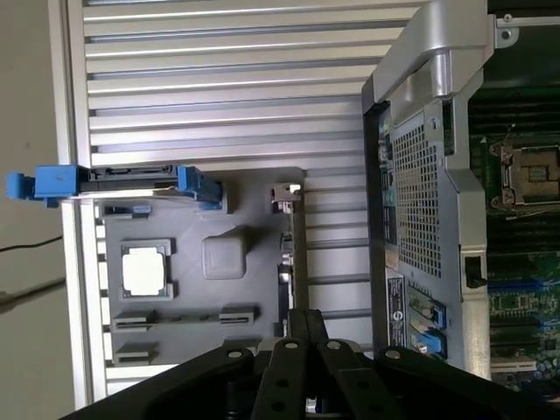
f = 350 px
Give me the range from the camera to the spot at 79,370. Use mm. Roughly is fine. 383 mm
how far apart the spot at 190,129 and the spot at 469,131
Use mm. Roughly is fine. 296 mm
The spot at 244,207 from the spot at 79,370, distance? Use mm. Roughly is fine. 261 mm
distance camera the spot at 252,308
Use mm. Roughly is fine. 368 mm
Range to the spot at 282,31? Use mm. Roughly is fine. 377 mm
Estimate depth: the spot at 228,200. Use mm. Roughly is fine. 341 mm
